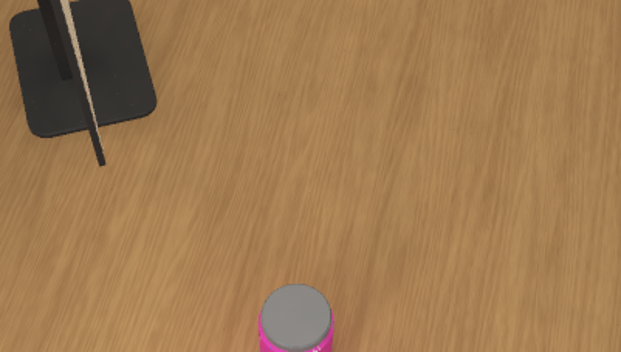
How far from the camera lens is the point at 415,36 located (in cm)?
147.5

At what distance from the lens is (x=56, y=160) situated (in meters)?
1.352

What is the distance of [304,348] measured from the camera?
108.1 centimetres

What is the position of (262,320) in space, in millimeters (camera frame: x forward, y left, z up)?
(1094, 51, -153)

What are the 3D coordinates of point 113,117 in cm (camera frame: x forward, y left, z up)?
(137.8, 25.9, 7.8)

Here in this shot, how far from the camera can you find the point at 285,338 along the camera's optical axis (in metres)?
1.082

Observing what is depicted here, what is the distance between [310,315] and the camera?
1097 millimetres

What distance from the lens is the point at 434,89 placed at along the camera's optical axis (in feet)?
4.677

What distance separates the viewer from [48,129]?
136.6 cm

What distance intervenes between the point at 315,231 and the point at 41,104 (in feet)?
1.335

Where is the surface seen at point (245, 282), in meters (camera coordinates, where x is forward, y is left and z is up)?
(1.262, 0.079, -0.131)

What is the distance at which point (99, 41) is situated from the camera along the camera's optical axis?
144.6 centimetres

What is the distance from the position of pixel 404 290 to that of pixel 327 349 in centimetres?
17.6

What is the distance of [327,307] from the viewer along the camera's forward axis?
1.102m
